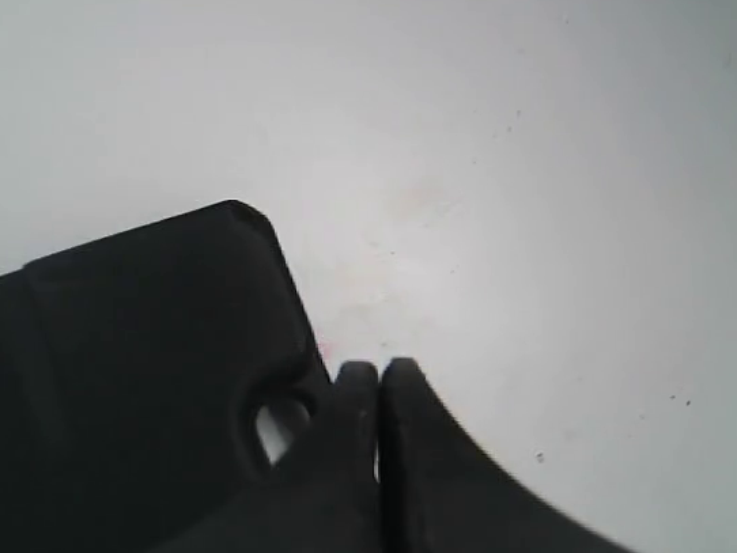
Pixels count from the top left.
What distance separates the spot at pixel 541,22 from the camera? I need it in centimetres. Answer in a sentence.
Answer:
In this image, the depth of the spot at pixel 541,22 is roughly 42.2cm.
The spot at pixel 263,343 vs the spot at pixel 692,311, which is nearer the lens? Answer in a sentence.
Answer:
Between the spot at pixel 692,311 and the spot at pixel 263,343, the nearer to the camera turns out to be the spot at pixel 263,343.
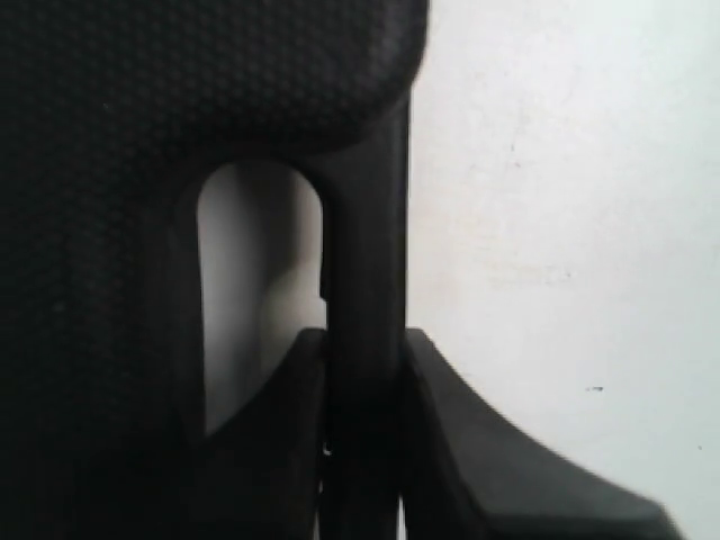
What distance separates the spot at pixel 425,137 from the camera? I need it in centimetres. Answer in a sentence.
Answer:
In this image, the depth of the spot at pixel 425,137 is roughly 12.8cm.
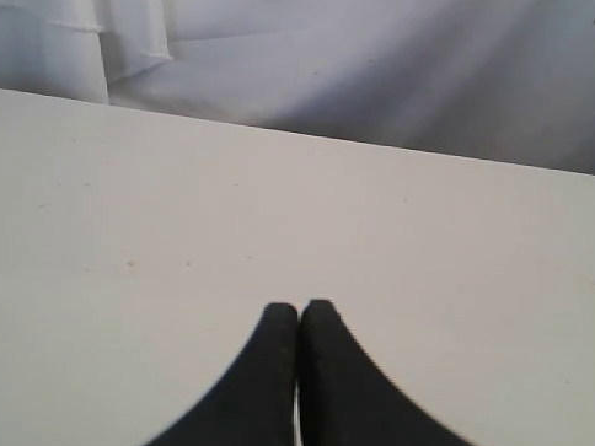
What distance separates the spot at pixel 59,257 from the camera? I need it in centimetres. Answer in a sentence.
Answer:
In this image, the depth of the spot at pixel 59,257 is roughly 45.3cm.
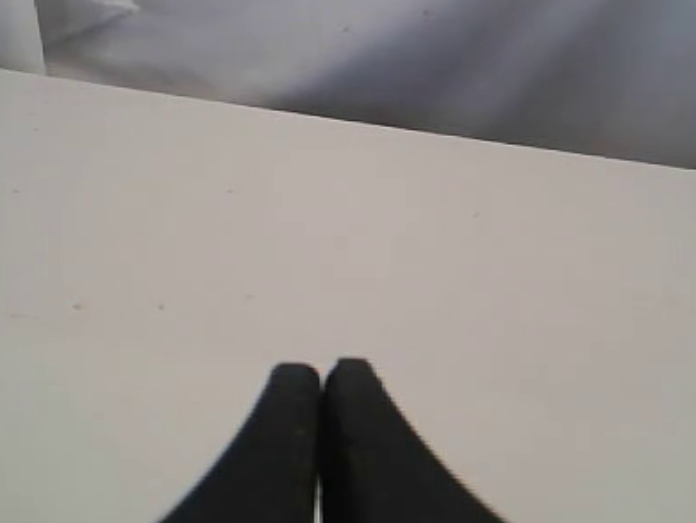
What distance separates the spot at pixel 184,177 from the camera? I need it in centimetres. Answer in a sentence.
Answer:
In this image, the depth of the spot at pixel 184,177 is roughly 58.5cm.
